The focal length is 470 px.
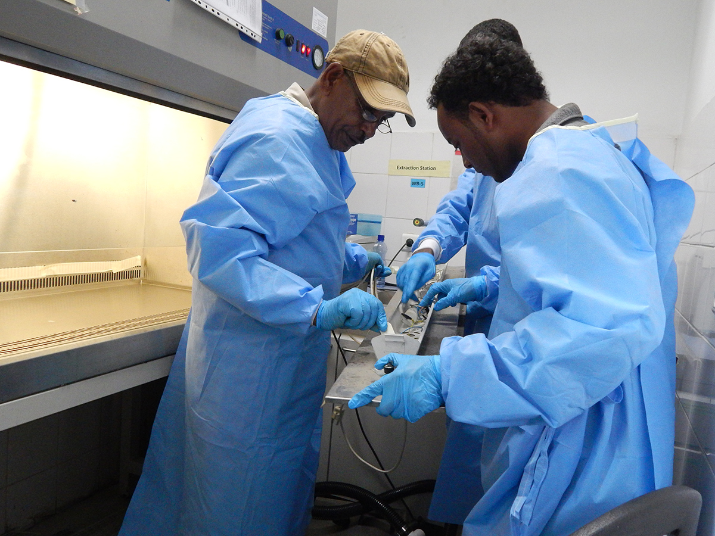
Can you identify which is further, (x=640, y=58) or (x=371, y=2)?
(x=371, y=2)

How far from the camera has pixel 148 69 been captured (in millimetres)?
1120

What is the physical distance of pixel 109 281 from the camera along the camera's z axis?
5.77ft

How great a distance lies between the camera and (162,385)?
6.49 ft

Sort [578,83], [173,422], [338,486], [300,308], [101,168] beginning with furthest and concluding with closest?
[578,83], [338,486], [101,168], [173,422], [300,308]

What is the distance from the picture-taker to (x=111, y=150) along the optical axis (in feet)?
5.62

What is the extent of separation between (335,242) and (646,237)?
0.75 m

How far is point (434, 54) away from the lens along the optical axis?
9.14 ft

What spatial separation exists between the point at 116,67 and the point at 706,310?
1.39 meters

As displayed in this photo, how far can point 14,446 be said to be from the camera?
63.9 inches

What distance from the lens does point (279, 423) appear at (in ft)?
3.92

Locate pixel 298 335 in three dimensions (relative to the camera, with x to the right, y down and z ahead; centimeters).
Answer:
(-15, 17, 119)

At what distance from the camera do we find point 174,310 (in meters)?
1.54

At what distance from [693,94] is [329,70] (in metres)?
1.53

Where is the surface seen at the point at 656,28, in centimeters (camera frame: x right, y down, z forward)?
(150, -120, 234)

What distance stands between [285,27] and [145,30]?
57 cm

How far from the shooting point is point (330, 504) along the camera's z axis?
212 centimetres

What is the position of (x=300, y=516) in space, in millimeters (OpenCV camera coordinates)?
(-172, 749, 1413)

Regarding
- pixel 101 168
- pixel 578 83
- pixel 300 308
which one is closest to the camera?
pixel 300 308

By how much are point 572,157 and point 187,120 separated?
59.2 inches

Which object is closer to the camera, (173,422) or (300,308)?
(300,308)

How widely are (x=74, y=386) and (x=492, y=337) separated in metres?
0.91

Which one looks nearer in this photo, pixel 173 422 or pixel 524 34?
pixel 173 422
